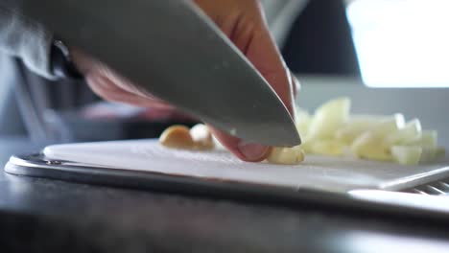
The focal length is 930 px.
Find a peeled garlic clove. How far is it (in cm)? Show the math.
Location: (286, 155)
Endpoints: (267, 157), (303, 154)
Size in pixels = √((303 − 267)² + (157 − 154)²) = 36 px
True size ≈ 1.9 cm
Distance = focal length × true size ÷ size in pixels = 930 × 1.9 ÷ 36 = 49.1 cm
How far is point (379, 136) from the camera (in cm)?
58.4
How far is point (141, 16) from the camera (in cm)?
37.7
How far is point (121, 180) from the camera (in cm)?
41.4
